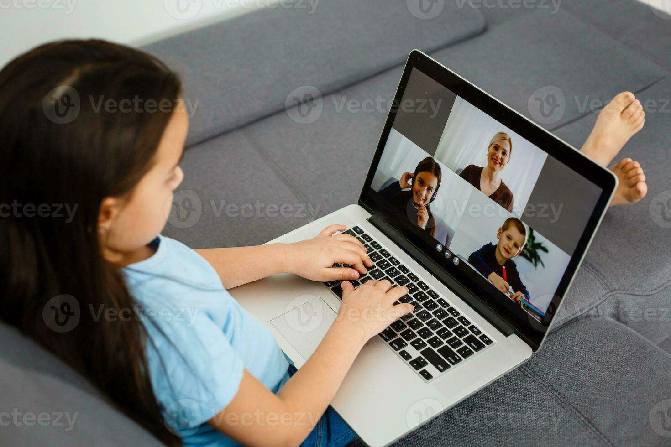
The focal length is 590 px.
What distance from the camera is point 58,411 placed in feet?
2.06

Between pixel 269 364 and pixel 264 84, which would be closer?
pixel 269 364

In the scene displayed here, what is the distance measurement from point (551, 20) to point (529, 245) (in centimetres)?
128

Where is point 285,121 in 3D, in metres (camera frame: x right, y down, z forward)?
(-0.14, -0.28, 1.59)

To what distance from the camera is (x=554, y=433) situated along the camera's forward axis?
3.14 feet

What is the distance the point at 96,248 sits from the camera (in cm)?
64

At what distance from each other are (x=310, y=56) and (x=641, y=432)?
1206 millimetres

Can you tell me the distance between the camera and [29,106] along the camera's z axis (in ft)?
1.90

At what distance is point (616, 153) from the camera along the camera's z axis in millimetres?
1338

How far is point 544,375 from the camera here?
1049 millimetres

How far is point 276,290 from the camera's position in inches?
39.7

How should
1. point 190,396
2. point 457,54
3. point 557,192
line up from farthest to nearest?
1. point 457,54
2. point 557,192
3. point 190,396

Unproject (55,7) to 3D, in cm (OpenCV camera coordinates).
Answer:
(-80, -62, 168)

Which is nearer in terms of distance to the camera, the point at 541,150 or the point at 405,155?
the point at 541,150

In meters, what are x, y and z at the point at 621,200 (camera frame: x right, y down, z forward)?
(0.63, -0.05, 1.28)

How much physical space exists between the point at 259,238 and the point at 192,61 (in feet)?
1.94

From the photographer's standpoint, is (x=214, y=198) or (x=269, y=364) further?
(x=214, y=198)

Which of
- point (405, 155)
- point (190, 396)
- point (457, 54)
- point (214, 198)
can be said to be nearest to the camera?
point (190, 396)

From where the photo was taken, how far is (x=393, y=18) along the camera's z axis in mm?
1807

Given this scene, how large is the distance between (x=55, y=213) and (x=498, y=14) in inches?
69.2

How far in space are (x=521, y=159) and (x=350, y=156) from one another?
67 centimetres

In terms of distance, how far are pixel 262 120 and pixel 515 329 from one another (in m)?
0.94

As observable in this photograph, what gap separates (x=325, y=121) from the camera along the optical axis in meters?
1.58
